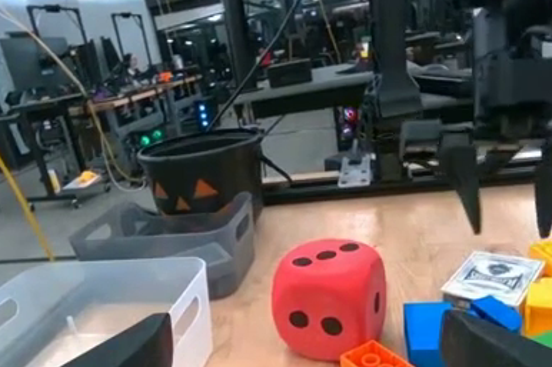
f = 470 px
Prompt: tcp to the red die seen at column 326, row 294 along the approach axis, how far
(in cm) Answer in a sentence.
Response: Along the tool axis, the red die seen at column 326, row 294 sits beyond the tool tip by 22.1 centimeters.

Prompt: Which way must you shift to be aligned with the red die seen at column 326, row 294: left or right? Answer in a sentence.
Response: For alignment with the red die seen at column 326, row 294, the direction of travel is right.

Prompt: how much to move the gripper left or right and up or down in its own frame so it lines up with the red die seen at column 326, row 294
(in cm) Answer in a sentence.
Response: Aligning the claw with the red die seen at column 326, row 294 in gripper coordinates takes 4.0 centimeters to the right and 9.9 centimeters down.

